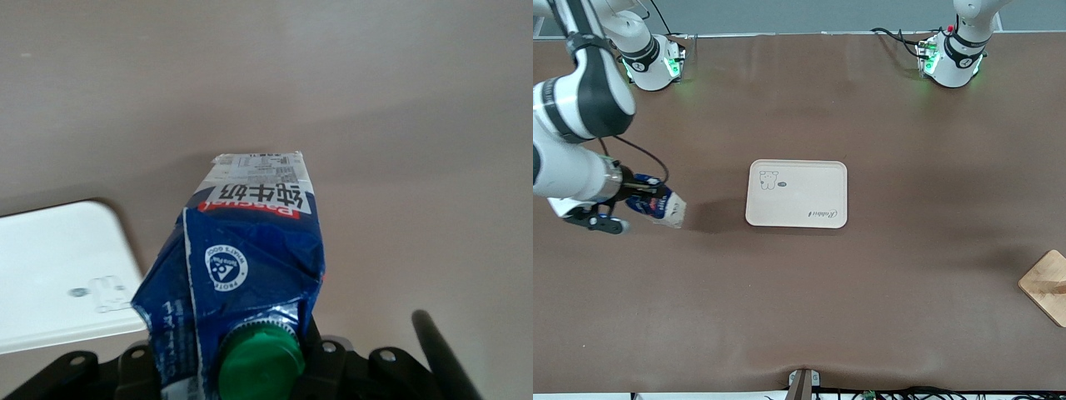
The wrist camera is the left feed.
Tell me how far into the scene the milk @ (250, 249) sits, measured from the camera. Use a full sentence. The milk @ (250, 249) appears at a camera distance of 12.2 cm.
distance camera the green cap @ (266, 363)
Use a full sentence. From the viewpoint of this photo, the green cap @ (266, 363) is 10.6 cm away.
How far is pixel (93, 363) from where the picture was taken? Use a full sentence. From the lens, pixel (93, 363) is about 10.5 cm away.
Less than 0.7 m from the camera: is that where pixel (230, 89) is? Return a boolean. true
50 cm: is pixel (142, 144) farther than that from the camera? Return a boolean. false
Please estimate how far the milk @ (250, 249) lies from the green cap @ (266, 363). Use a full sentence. A straight line from the milk @ (250, 249) to the green cap @ (266, 363) would be 3.9 cm long.
